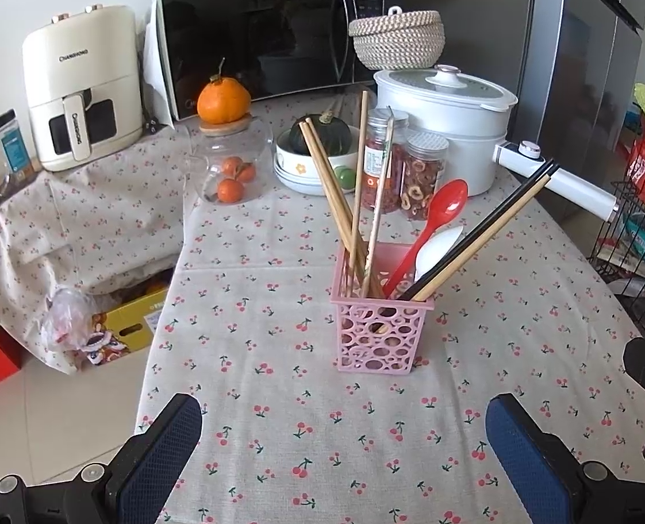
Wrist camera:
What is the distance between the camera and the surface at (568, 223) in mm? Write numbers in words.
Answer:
one thousand thirty millimetres
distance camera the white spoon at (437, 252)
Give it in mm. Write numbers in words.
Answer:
two hundred fifty-two millimetres
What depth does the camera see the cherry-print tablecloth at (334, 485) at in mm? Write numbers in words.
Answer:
two hundred thirty-eight millimetres
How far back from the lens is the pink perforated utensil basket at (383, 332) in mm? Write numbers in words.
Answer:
two hundred eighty-two millimetres
